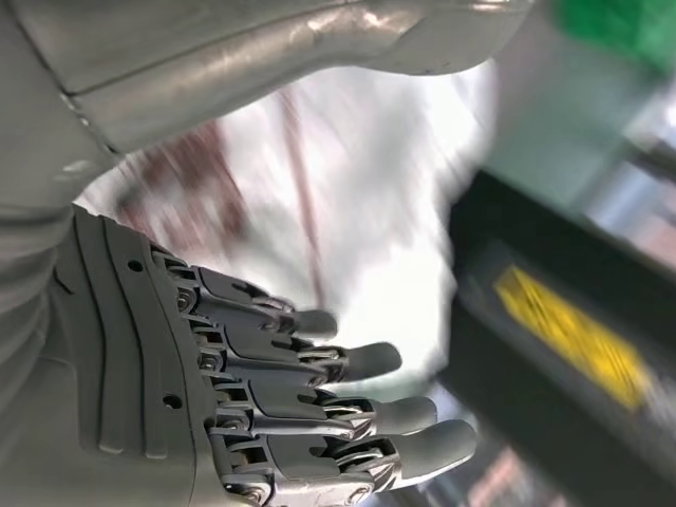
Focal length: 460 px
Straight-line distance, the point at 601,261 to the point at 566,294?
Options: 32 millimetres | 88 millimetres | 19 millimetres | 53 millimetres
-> 32 millimetres
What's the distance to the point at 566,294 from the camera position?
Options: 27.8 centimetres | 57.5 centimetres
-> 27.8 centimetres
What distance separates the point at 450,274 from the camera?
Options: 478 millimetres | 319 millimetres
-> 319 millimetres
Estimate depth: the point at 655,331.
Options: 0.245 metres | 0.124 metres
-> 0.245 metres
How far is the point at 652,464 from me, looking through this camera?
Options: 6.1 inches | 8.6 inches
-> 8.6 inches
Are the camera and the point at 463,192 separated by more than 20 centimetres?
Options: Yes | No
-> Yes
